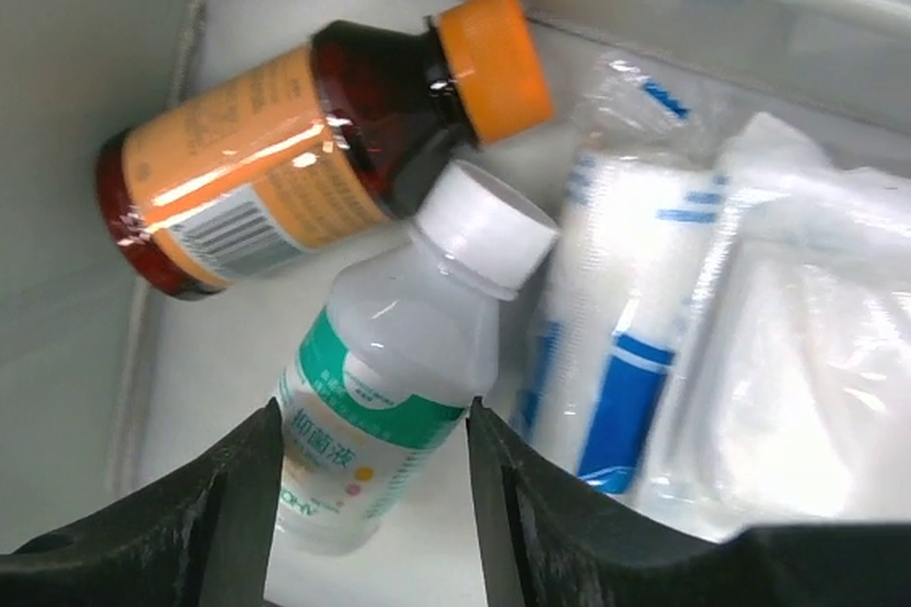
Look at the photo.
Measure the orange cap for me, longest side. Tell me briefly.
The true length of the orange cap, not its pixel size, is 26 mm.
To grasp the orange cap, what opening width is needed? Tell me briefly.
A gripper closing on the orange cap needs an opening of about 16 mm.
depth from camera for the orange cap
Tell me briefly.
From the lens, the orange cap is about 119 mm away.
